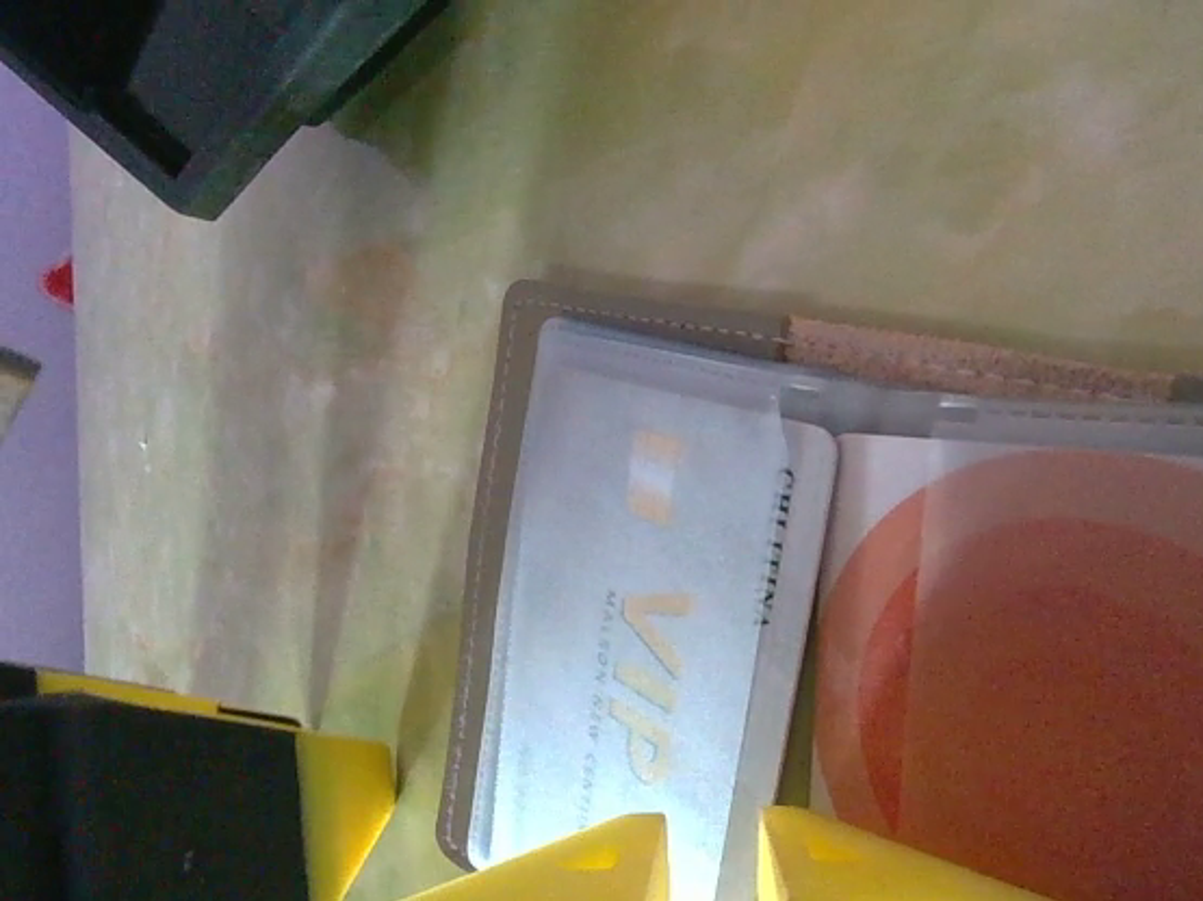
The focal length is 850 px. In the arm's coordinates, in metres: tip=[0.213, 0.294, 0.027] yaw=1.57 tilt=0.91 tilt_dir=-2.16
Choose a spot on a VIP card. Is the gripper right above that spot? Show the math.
VIP card: pixel (653, 609)
Going straight down, the gripper lands at: (800, 820)
Error right in the image ~ -0.023 m
Error up in the image ~ 0.025 m
Image right, in the arm's axes = (cos(yaw), sin(yaw)) = (cos(1.57), sin(1.57)) = (0.001, 1.000)
Image up, in the arm's axes = (-sin(yaw), cos(yaw)) = (-1.000, 0.001)
Move = error right * image right + error up * image up = -0.023 * (0.001, 1.000) + 0.025 * (-1.000, 0.001) = (-0.025, -0.023) m
New position = tip + move = (0.213, 0.294) + (-0.025, -0.023) = (0.188, 0.271) m
Length of the move = sqrt((-0.025)**2 + (-0.023)**2) = 0.034 m
Lined up (within 0.02 m)? 0.034 >= 0.02, so no
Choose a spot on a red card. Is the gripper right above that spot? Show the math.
Red card: pixel (1084, 739)
Going straight down, the gripper lands at: (800, 820)
Error right in the image ~ 0.036 m
Error up in the image ~ 0.016 m
Image right, in the arm's axes = (cos(yaw), sin(yaw)) = (cos(1.57), sin(1.57)) = (0.001, 1.000)
Image up, in the arm's axes = (-sin(yaw), cos(yaw)) = (-1.000, 0.001)
Move = error right * image right + error up * image up = 0.036 * (0.001, 1.000) + 0.016 * (-1.000, 0.001) = (-0.016, 0.036) m
New position = tip + move = (0.213, 0.294) + (-0.016, 0.036) = (0.197, 0.330) m
Length of the move = sqrt((-0.016)**2 + 0.036**2) = 0.039 m
Lined up (within 0.02 m)? 0.039 >= 0.02, so no
